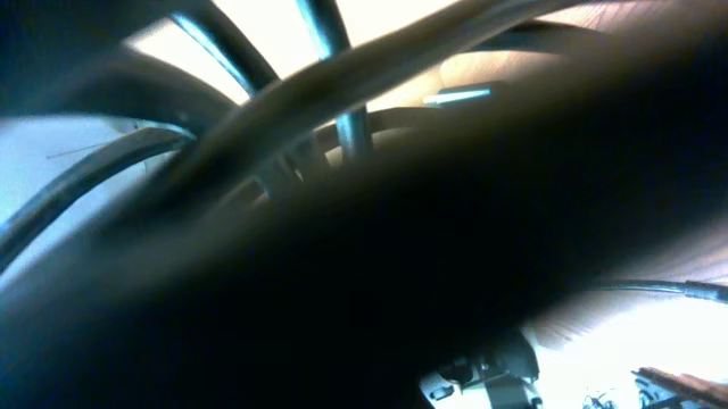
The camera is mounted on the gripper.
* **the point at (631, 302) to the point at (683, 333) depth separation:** 3 in
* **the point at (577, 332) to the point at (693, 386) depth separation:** 10 in
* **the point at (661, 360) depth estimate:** 20 in
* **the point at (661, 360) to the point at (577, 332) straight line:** 8 in
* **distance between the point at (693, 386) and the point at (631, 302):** 5 in
